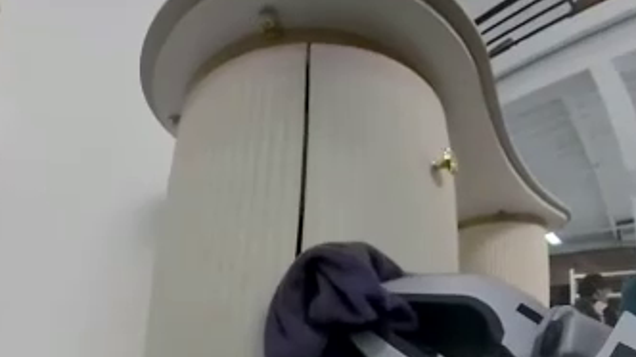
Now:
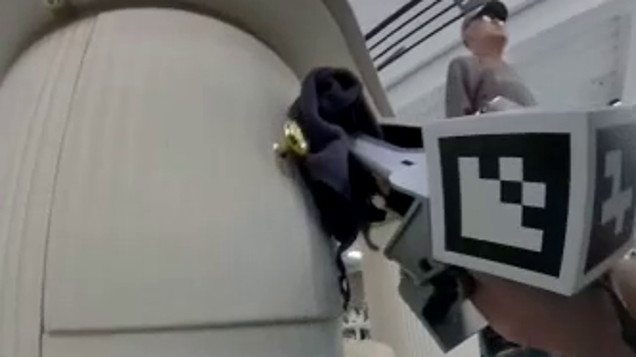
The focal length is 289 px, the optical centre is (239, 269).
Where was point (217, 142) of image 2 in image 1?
[403, 161]
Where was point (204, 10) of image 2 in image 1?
[386, 47]
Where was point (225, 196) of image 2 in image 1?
[406, 197]
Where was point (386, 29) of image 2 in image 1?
[493, 18]
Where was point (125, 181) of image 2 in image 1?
[353, 179]
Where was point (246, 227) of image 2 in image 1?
[416, 219]
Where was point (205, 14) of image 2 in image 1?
[388, 52]
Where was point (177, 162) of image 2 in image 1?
[382, 171]
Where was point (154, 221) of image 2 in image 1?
[370, 208]
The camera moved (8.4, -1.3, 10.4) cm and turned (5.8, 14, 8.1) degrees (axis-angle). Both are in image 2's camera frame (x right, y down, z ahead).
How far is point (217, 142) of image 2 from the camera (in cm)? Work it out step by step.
Match in image 1: (403, 161)
Lens distortion: too large to triangulate
Estimated depth ≈ 16.0 cm
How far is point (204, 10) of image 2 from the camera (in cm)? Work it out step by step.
Match in image 1: (386, 47)
Lens distortion: too large to triangulate
Estimated depth ≈ 18.6 cm
